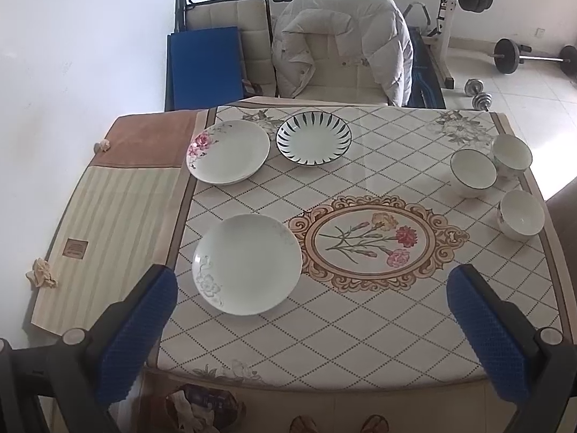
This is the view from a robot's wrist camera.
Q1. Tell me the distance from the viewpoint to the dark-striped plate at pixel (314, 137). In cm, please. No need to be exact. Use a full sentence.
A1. Measured from the camera, the dark-striped plate at pixel (314, 137) is 82cm away.

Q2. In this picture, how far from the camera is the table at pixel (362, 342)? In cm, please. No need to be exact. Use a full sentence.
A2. The camera is separated from the table at pixel (362, 342) by 50cm.

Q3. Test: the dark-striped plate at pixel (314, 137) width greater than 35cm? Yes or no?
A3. No

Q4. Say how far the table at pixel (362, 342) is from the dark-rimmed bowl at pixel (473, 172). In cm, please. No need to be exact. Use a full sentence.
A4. As the crow flies, the table at pixel (362, 342) to the dark-rimmed bowl at pixel (473, 172) is 45cm.

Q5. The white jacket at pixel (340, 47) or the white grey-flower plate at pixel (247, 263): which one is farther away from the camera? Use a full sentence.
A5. Between the white grey-flower plate at pixel (247, 263) and the white jacket at pixel (340, 47), the one that lies farther from the camera is the white jacket.

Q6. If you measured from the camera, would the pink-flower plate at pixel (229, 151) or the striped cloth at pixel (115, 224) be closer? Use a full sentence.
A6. Of the pink-flower plate at pixel (229, 151) and the striped cloth at pixel (115, 224), the one in front from the camera's view is the striped cloth.

